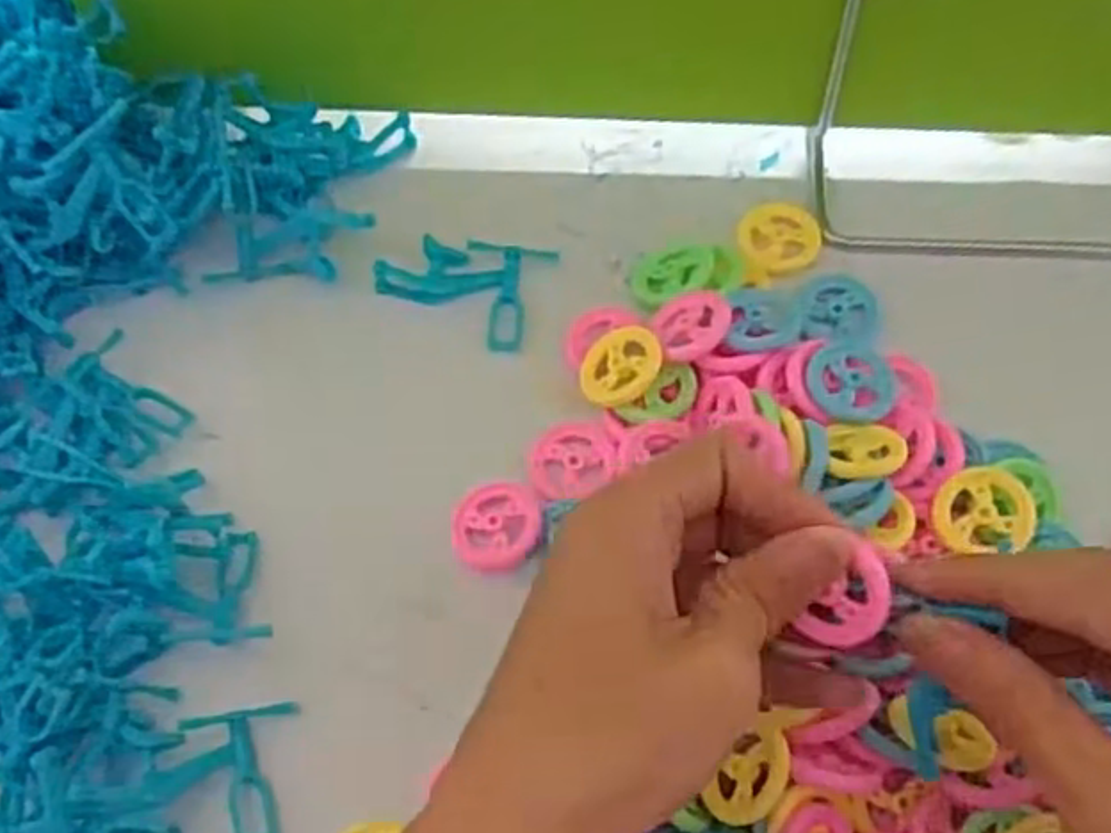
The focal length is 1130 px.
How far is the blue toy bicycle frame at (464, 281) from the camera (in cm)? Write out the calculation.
Opposite edges: (373, 262), (525, 324)
Real size: about 5.9 cm
Size in pixels = sqrt((525 - 373)^2 + (324 - 262)^2) = 164 px
Distance = focal length * real size / size in pixels = 1130 * 5.9 / 164 = 40.7 cm
